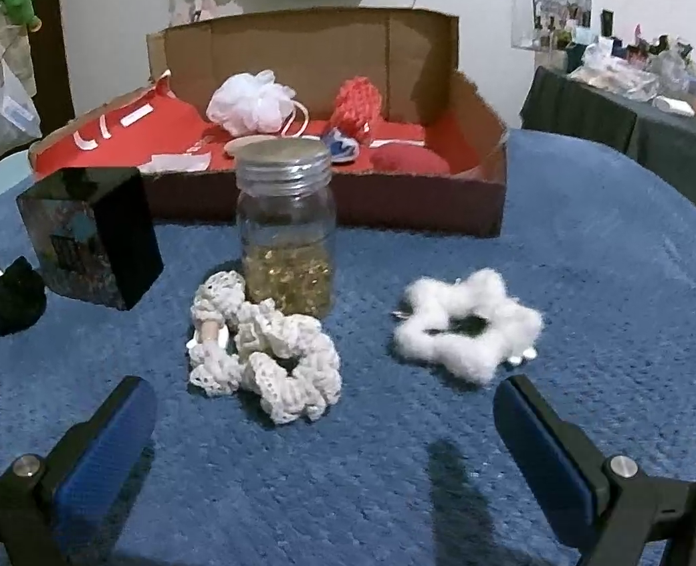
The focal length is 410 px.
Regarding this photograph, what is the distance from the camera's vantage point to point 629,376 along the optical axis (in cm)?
15.2

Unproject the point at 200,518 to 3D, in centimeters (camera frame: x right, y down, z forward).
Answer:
(-4.5, 7.6, 10.9)

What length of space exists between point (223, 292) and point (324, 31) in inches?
14.44

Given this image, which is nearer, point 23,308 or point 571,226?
point 23,308

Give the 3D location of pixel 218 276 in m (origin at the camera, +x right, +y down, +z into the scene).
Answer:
(-0.056, -0.002, 0.172)

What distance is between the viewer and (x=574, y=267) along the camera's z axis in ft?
0.730

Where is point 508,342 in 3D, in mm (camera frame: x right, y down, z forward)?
(66, 25, 159)

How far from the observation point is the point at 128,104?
36.8 centimetres

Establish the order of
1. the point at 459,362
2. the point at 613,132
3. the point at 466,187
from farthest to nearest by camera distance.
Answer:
1. the point at 613,132
2. the point at 466,187
3. the point at 459,362

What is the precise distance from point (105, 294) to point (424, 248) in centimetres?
18.0

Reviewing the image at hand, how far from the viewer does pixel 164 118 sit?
1.360 ft

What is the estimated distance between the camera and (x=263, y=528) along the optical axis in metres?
0.108

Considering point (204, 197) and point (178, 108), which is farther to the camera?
point (178, 108)

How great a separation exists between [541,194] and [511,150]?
4.54 inches

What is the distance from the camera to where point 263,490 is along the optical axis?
0.391ft

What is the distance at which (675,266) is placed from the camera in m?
0.222

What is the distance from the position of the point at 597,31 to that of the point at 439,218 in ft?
4.511

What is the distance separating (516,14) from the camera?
1.045 metres

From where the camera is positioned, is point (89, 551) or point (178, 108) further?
point (178, 108)

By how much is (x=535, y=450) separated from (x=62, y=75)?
190.0cm

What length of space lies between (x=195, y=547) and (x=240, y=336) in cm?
8.2

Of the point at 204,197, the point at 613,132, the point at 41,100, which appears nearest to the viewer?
the point at 204,197

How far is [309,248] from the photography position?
169 mm
